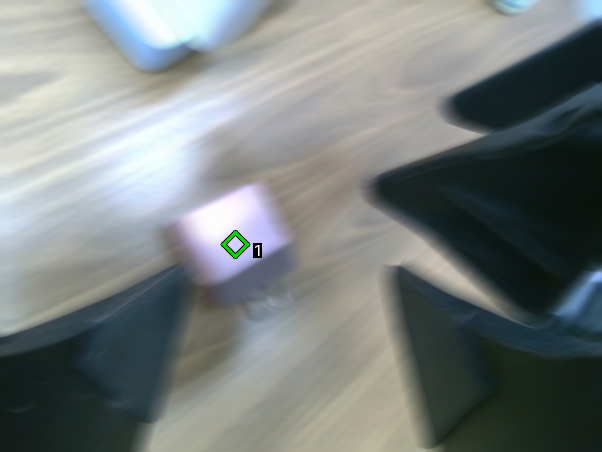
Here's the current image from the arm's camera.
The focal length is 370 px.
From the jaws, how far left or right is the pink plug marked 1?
2.4 centimetres left

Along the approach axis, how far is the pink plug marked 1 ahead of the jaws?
approximately 1.5 centimetres

